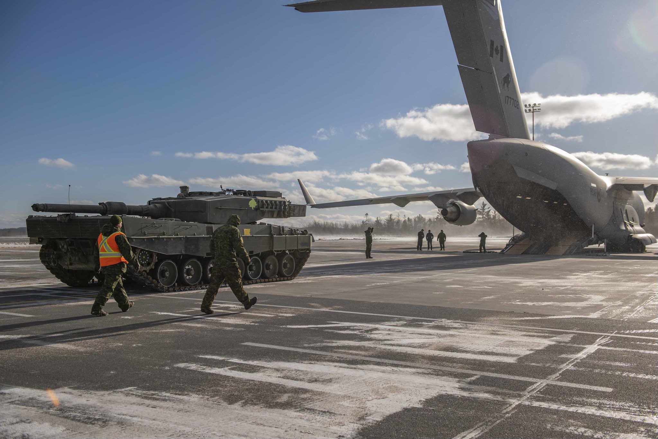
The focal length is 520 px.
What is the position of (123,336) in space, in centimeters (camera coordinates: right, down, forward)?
(-269, 153, 684)

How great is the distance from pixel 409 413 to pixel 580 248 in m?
28.8

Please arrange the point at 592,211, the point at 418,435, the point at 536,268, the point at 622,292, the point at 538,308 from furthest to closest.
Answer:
the point at 592,211, the point at 536,268, the point at 622,292, the point at 538,308, the point at 418,435

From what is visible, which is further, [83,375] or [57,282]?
[57,282]

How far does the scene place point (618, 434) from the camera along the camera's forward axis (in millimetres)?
3525

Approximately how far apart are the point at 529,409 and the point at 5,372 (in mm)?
4783

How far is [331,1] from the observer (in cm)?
1778

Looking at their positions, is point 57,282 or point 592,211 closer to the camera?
point 57,282

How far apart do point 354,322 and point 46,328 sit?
4.42 metres

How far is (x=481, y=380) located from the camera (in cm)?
477

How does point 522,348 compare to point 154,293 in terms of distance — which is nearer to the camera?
point 522,348

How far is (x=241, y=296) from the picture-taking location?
884 centimetres

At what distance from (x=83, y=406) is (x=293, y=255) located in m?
11.8

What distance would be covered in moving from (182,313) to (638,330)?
704 centimetres

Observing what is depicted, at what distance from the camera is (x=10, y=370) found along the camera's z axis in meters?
5.13

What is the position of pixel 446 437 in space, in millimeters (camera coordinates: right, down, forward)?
(774, 1442, 3455)

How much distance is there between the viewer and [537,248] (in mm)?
29500

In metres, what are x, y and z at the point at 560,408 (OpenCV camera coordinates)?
(1.78, 1.46, 4.02)

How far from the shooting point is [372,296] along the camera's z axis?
11164 mm

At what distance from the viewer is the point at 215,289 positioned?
871 cm

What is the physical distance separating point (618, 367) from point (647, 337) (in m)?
2.06

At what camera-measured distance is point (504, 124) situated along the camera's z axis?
922 inches

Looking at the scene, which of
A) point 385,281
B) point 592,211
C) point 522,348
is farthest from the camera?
point 592,211
